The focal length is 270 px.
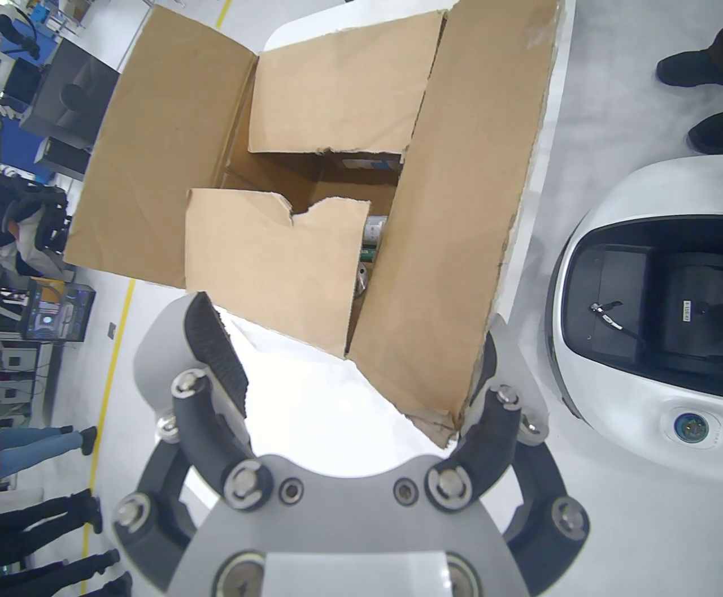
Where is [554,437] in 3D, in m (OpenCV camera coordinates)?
(0.579, 0.384, 0.731)

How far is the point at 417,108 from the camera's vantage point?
0.221 metres

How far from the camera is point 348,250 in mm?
194

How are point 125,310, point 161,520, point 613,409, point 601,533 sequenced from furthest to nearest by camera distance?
point 125,310
point 601,533
point 613,409
point 161,520

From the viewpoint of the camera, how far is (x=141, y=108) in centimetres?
26.6

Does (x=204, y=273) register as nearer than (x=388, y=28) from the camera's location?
No

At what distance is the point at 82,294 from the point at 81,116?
6.182 ft

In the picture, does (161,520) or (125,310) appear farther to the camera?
(125,310)

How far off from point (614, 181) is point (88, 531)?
3.825 meters

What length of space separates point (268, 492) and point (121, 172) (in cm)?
35.3

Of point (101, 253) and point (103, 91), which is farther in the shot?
point (103, 91)

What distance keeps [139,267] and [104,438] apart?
2.616 meters

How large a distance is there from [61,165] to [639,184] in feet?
15.029

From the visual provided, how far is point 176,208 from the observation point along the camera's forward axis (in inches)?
11.90

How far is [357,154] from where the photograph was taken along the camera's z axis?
26.9 centimetres

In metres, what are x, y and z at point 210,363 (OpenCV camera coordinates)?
(-0.048, 0.021, 0.091)

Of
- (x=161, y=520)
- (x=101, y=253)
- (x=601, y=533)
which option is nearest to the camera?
(x=161, y=520)

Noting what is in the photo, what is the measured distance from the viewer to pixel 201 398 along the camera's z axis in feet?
0.251

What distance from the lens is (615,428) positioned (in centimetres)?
45.1

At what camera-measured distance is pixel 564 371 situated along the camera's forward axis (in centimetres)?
53.3

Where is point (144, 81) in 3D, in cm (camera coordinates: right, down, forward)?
(-21.9, -23.4, 26.3)

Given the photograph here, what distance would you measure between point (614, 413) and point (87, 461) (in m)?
3.309

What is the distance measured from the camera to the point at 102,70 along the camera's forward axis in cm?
252.1
